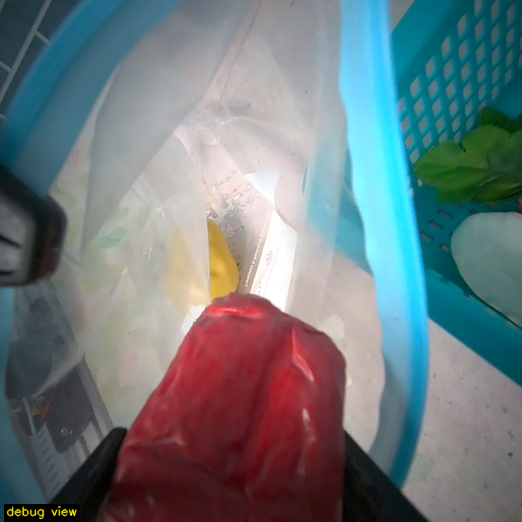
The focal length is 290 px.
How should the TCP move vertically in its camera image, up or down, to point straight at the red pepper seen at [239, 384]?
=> up
